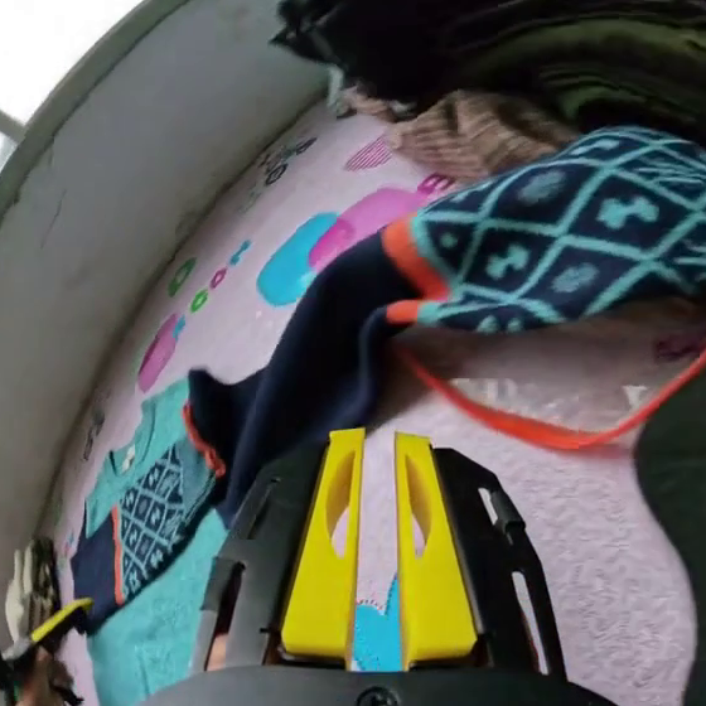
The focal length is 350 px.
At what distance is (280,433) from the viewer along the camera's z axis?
1.012 ft

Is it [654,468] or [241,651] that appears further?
[654,468]

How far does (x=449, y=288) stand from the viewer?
238 mm

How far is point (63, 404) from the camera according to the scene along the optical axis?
877 millimetres

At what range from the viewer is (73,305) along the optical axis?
0.792m

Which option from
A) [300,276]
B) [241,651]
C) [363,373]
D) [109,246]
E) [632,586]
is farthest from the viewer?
[109,246]

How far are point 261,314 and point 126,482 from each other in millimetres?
369

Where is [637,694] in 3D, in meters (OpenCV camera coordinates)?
(0.156, 0.176, 0.090)

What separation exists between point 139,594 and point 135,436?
0.876 feet

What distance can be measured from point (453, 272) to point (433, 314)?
0.116 feet

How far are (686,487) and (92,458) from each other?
1024 millimetres

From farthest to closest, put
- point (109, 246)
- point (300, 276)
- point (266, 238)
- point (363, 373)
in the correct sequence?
point (109, 246)
point (266, 238)
point (300, 276)
point (363, 373)

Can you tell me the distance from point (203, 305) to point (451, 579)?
2.060ft

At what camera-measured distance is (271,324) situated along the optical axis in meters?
0.438

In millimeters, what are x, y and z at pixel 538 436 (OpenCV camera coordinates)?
(119, 50, 203)

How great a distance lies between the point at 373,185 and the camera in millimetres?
466

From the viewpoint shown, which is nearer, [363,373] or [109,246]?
[363,373]

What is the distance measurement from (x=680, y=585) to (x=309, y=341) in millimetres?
315

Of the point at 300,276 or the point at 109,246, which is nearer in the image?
the point at 300,276

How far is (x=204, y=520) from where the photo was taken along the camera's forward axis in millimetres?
341

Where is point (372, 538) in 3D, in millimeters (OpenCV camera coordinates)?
(13, 133, 233)

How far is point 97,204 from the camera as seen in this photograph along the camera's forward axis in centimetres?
71.9

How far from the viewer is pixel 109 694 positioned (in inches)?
12.76
